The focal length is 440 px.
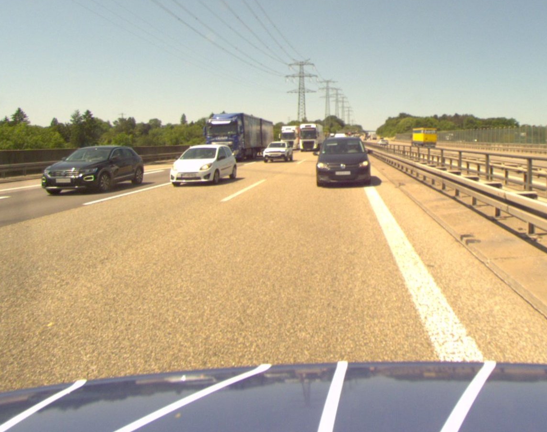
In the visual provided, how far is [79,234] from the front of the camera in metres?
9.11

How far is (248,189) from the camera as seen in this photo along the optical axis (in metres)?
15.5

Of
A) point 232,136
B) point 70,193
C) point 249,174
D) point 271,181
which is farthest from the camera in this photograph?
point 232,136

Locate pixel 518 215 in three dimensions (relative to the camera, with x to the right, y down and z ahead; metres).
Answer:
(2.97, 0.01, 4.93)

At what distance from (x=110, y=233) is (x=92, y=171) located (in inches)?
262

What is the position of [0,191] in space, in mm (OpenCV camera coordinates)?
(-10210, -1126, 18755)

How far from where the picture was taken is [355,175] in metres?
13.0

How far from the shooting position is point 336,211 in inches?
388

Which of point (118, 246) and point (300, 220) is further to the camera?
point (300, 220)

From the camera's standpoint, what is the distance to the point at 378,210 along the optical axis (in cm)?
974

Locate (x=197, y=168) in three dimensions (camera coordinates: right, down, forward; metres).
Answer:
(-2.56, -1.76, 16.08)

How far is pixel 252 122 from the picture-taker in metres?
38.1

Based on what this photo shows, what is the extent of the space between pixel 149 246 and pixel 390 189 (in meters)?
8.14

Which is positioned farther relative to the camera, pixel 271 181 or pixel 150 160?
pixel 150 160

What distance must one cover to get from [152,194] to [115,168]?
1.76 meters

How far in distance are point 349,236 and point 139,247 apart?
11.3 feet

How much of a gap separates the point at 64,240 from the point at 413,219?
6.46 metres

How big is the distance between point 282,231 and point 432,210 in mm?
3307

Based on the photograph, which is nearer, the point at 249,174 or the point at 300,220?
the point at 300,220

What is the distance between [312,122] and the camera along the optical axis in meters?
60.9

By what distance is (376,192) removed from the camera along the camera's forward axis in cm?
1268

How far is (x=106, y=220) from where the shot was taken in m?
10.6

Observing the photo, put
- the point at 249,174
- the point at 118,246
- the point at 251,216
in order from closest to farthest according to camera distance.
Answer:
1. the point at 118,246
2. the point at 251,216
3. the point at 249,174
